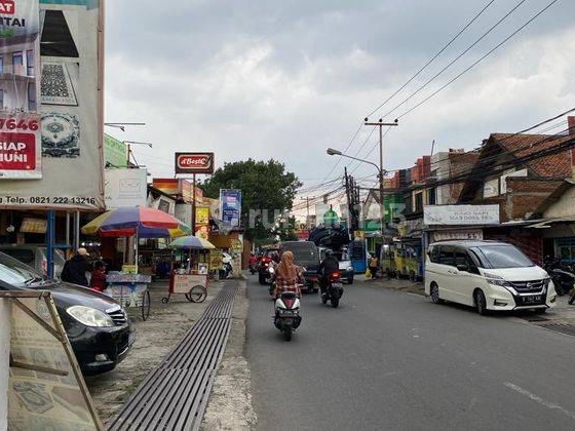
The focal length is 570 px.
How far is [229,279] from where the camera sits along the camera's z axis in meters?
33.3

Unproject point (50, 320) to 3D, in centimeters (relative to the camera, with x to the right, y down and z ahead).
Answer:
(-176, 78, 431)

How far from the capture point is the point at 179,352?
913 cm

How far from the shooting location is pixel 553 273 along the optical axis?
753 inches

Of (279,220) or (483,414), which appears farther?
(279,220)

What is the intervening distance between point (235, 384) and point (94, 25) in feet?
14.3

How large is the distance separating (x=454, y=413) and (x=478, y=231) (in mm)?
20363

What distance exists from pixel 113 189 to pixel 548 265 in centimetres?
1541

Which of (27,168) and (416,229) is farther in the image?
(416,229)

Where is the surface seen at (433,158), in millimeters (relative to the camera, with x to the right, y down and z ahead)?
(9714, -3780, 37390)

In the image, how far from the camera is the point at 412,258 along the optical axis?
28.7 meters

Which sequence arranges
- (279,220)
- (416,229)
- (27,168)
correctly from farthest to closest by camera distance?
(279,220)
(416,229)
(27,168)

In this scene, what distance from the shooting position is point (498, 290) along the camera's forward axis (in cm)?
1336

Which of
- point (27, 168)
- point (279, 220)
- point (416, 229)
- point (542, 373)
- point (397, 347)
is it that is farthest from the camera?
point (279, 220)

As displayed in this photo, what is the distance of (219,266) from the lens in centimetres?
3161

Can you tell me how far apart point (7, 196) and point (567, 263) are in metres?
21.0

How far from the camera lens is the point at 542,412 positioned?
554 centimetres

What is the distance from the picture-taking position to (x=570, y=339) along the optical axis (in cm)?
1026

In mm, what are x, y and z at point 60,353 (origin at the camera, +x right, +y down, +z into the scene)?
(-1697, 1032, 4311)

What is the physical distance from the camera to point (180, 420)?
18.0 ft

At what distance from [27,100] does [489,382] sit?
19.1ft

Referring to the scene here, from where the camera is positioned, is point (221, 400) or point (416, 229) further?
point (416, 229)

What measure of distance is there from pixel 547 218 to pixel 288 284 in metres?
18.2
